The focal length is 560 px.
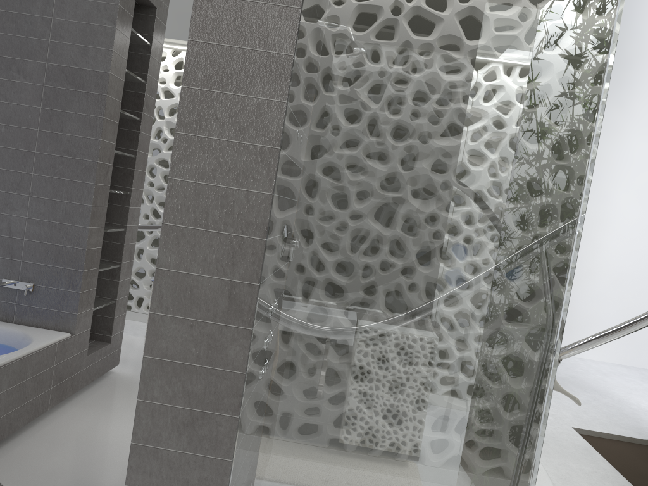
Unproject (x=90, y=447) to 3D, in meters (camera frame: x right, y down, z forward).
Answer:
(-1.24, 1.09, 3.00)

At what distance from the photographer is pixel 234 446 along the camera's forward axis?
167cm

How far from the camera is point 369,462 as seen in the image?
165cm

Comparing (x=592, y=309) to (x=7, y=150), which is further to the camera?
(x=592, y=309)

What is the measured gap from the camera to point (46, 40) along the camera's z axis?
132 inches

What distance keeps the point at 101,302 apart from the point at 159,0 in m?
2.12

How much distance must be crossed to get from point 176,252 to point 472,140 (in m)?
0.91

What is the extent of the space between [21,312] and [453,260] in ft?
9.52

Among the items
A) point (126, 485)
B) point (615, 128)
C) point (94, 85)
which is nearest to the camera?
point (126, 485)

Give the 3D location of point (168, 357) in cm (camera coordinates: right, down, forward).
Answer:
(-46, 34, 166)

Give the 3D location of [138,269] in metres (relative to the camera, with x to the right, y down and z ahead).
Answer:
(-2.13, 0.30, 6.45)

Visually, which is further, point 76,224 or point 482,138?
point 76,224

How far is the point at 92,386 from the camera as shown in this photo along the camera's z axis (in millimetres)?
3844

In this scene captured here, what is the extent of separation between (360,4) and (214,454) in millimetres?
1373

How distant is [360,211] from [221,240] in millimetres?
413

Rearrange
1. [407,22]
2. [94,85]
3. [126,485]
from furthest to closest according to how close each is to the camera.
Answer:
1. [94,85]
2. [126,485]
3. [407,22]

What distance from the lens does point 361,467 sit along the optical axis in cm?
165

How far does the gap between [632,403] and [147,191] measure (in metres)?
5.96

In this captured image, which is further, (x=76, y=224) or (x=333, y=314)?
(x=76, y=224)

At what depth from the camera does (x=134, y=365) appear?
4.43m

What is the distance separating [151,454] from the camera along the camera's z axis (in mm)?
1679

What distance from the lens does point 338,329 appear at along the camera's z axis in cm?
164

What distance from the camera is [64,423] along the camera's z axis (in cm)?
323
